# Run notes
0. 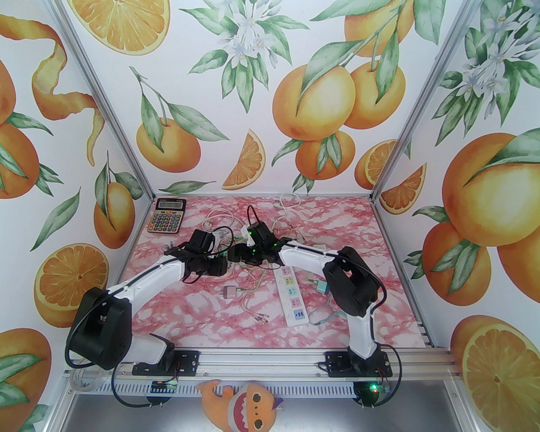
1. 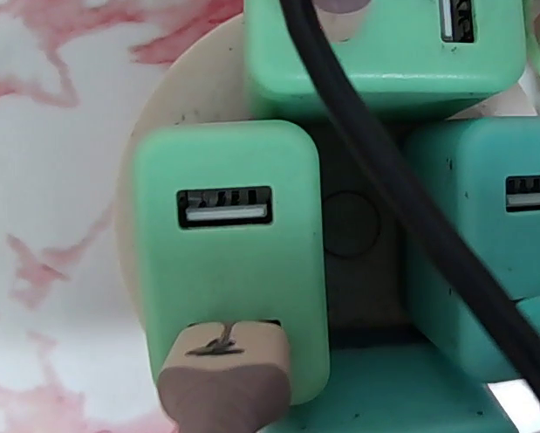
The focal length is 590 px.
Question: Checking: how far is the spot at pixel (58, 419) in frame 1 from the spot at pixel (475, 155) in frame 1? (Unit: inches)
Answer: Around 5.5 in.

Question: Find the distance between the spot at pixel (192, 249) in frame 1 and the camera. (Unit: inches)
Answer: Around 2.8 in.

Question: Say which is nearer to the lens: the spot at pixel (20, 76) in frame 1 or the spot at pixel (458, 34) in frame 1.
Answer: The spot at pixel (458, 34) in frame 1.

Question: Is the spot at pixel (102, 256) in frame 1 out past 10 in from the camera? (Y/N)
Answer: N.

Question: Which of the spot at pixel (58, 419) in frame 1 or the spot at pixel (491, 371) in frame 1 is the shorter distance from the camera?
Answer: The spot at pixel (491, 371) in frame 1.

